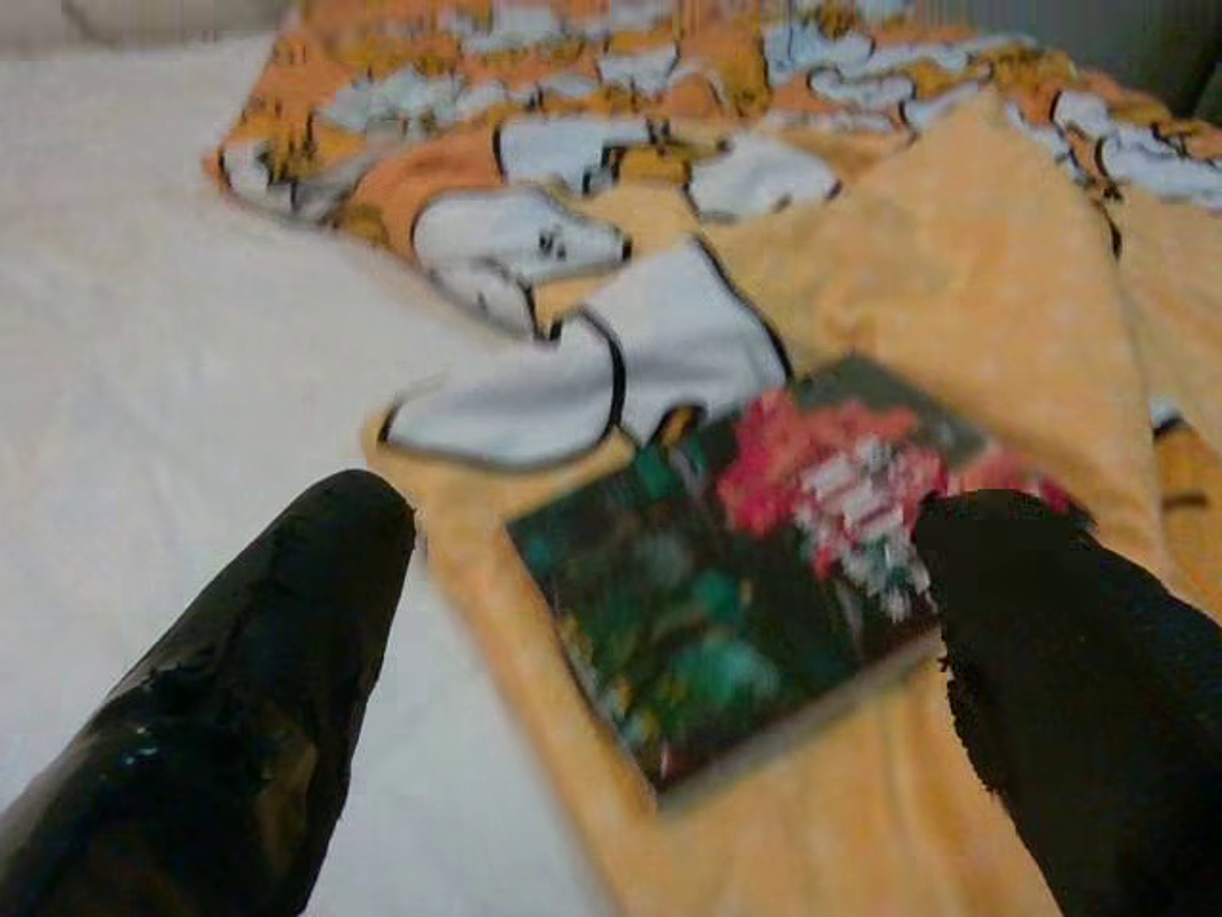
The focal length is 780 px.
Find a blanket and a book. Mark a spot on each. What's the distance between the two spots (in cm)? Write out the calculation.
Blanket: pixel (701, 201), depth ≈ 50.0 cm
Book: pixel (732, 583), depth ≈ 29.0 cm
Difference in the image plane ≈ 21.3 cm
Depth difference = 50.0 - 29.0 = 21.0 cm
Straight-line distance = √(difference in the image plane² + depth difference²) = √(21.3² + 21.0²) = 29.9 cm
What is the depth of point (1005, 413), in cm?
31.9
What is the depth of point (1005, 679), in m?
0.081
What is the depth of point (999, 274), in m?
0.373
